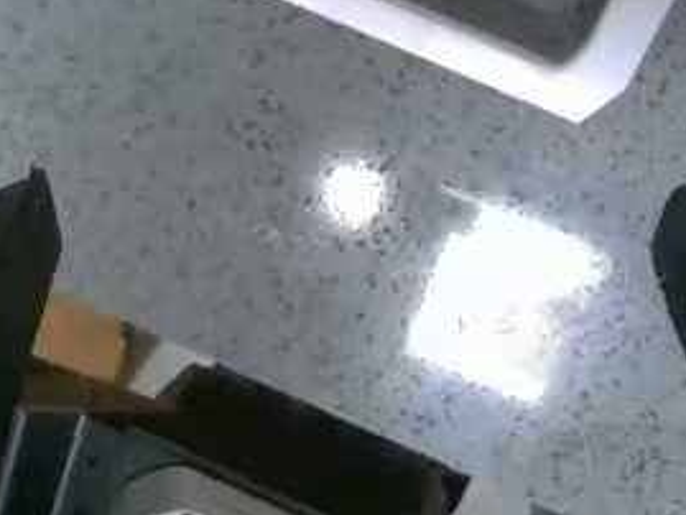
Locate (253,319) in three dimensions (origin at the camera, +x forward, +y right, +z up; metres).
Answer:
(0.316, -0.034, -0.024)

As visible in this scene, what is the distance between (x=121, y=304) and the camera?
0.328 meters

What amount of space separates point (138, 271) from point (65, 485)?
0.526 feet

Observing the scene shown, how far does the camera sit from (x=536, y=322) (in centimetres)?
29.0

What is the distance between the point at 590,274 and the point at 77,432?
0.875 feet

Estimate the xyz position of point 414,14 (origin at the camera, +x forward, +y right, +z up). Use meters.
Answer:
(0.237, 0.020, 0.069)

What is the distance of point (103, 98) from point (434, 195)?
0.416ft

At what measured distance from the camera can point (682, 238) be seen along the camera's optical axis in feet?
0.396

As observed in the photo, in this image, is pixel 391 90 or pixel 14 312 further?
pixel 391 90

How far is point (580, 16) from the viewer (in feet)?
0.841

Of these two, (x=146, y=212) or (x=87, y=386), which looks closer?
(x=146, y=212)

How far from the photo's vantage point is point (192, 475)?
40.0 cm

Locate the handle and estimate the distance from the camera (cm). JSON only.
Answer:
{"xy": [376, 26], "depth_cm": 23.9}

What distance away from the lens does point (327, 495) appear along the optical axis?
1.345ft

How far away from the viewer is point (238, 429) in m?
0.437

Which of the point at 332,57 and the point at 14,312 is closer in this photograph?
the point at 14,312

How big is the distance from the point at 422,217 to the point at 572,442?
9.7cm

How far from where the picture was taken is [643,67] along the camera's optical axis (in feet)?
0.842
